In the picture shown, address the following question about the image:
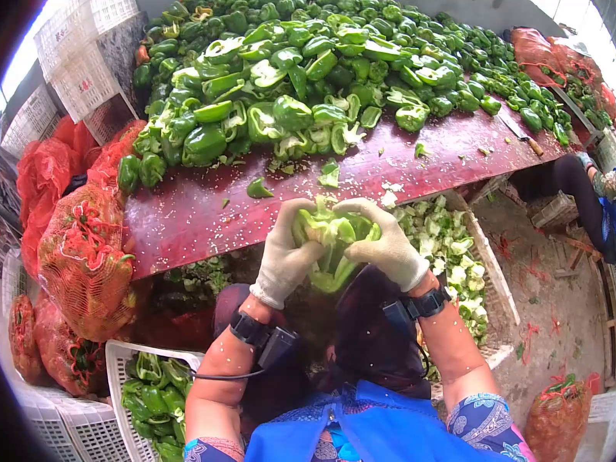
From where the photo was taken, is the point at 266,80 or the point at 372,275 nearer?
the point at 372,275

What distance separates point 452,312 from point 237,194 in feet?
1.60

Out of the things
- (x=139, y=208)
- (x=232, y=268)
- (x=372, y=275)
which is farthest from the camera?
(x=232, y=268)

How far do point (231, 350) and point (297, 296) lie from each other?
51.8 centimetres

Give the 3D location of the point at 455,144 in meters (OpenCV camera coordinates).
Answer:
(0.430, -0.258, 0.569)

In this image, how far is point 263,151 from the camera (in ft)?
1.88

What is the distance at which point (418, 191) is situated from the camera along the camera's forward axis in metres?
0.51

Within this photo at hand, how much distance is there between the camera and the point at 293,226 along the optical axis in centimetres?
31.7

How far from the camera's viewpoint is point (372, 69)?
0.58 meters

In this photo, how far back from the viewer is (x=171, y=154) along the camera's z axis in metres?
0.52

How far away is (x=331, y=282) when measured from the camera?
0.34 m

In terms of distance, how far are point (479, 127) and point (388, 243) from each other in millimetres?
699

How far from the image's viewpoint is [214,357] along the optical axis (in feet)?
0.93

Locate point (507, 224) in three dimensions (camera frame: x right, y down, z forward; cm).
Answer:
(92.7, -2.5, 82.0)

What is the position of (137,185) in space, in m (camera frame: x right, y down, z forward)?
(-0.500, -0.124, 0.546)

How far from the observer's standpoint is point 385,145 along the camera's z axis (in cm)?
56.8

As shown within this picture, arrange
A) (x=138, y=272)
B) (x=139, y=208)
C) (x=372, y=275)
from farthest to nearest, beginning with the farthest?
(x=139, y=208) > (x=138, y=272) > (x=372, y=275)

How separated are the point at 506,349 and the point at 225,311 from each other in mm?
668

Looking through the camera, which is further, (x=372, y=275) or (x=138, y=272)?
(x=138, y=272)

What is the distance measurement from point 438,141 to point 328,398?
692 millimetres

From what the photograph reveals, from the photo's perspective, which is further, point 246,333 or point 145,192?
point 145,192

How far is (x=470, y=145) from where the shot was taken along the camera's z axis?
1.864 ft

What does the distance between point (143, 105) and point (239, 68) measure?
48.1 centimetres
